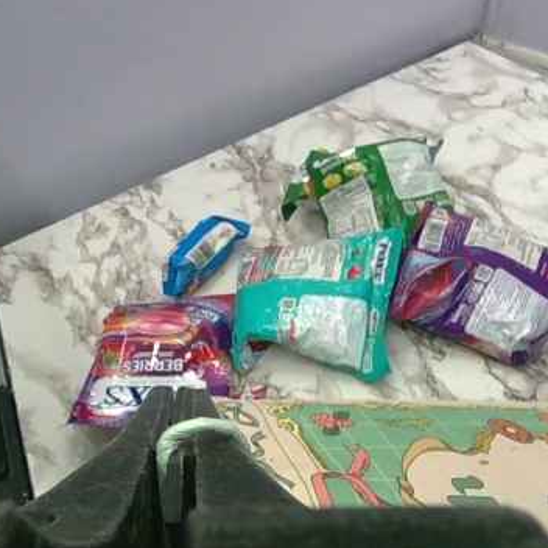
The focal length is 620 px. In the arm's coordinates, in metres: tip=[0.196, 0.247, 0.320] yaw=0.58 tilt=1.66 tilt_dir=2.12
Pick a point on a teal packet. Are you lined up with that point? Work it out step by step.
Teal packet: pixel (315, 299)
Where the gripper would land if lowered vertically: below the image
Gap right in the image ≈ 0.049 m
Gap up in the image ≈ 0.280 m
Image right, in the arm's axes = (cos(yaw), sin(yaw)) = (cos(0.58), sin(0.58)) = (0.836, 0.548)
Image up, in the arm's axes = (-sin(yaw), cos(yaw)) = (-0.548, 0.836)
Move = gap right × image right + gap up × image up = 0.049 × (0.836, 0.548) + 0.280 × (-0.548, 0.836) = (-0.112, 0.261) m
Target = tip + move = (0.196, 0.247) + (-0.112, 0.261) = (0.084, 0.508) m
Distance to move = √((-0.112)² + 0.261²) = 0.284 m
Lined up (within 0.02 m)? 0.284 ≥ 0.02, so no
